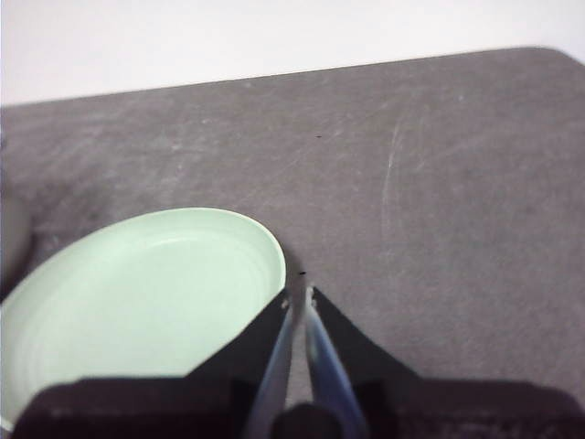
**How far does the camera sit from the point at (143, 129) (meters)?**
about 0.610 meters

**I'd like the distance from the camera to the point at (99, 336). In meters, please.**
about 0.282 meters

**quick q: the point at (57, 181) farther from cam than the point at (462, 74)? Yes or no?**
no

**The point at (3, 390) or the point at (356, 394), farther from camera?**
the point at (3, 390)

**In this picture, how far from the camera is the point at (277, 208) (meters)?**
about 0.388 meters

